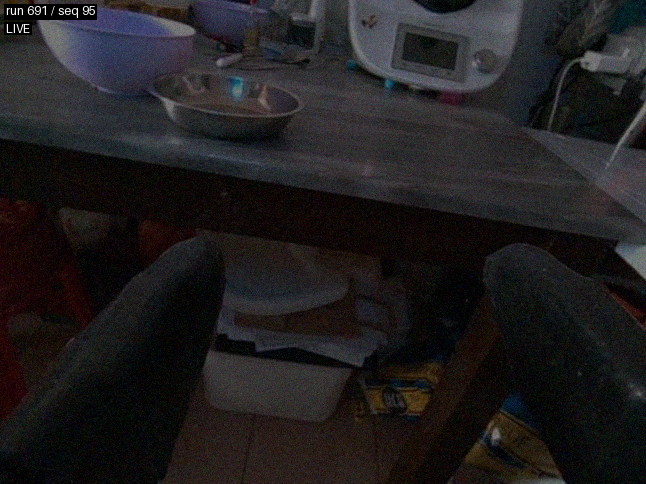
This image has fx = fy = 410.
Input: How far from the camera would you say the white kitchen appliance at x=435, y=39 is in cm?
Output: approximately 67.5 centimetres
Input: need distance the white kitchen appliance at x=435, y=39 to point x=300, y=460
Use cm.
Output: approximately 81.3 centimetres
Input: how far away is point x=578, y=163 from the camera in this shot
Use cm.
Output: approximately 52.0 centimetres
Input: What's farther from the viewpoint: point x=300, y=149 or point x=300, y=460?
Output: point x=300, y=460
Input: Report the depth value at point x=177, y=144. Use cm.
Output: approximately 33.7 centimetres
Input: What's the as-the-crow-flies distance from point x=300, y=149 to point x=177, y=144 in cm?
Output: approximately 10.6 centimetres
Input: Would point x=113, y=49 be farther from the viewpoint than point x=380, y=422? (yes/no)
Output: no
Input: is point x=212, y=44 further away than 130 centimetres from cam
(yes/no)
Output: no
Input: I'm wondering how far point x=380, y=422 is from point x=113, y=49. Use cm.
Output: approximately 84.7 centimetres
